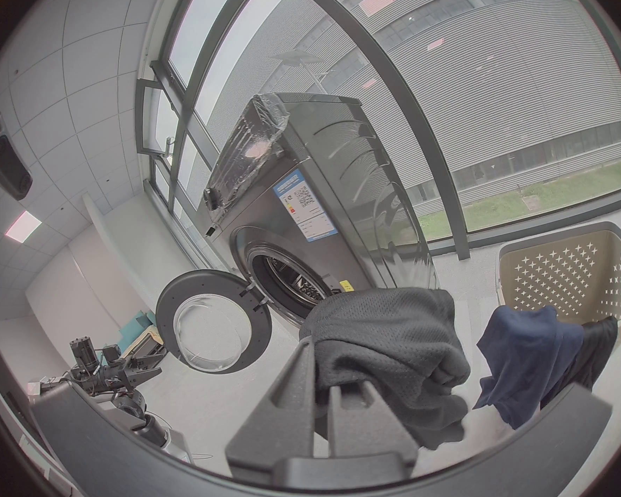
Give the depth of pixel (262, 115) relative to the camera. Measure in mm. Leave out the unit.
207

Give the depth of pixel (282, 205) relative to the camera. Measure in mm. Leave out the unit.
294

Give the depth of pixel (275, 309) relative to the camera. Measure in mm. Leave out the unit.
701

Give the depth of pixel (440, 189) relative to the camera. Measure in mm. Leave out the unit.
642

